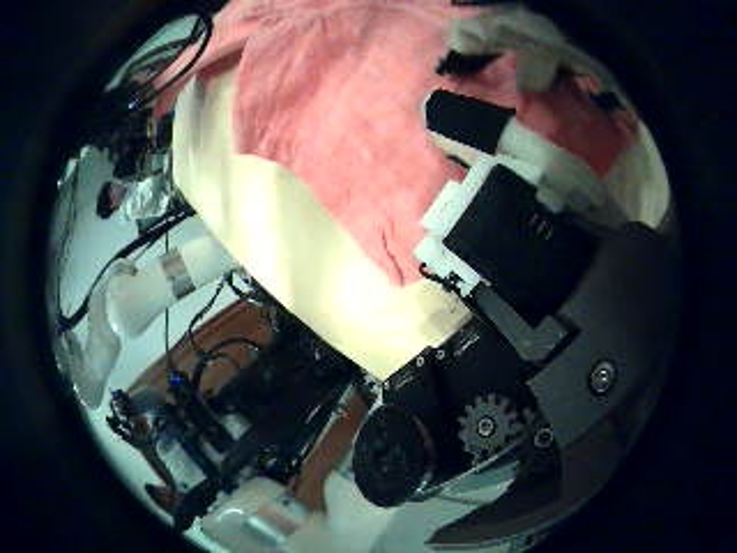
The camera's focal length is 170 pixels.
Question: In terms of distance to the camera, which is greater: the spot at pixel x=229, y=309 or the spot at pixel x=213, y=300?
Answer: the spot at pixel x=229, y=309

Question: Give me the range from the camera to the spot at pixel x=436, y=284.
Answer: 9.7 centimetres

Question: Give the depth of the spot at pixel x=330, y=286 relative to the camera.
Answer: 14.9 centimetres

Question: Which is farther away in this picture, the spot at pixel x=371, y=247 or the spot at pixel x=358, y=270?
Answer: the spot at pixel x=358, y=270

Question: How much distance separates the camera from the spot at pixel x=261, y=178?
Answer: 12.9 centimetres

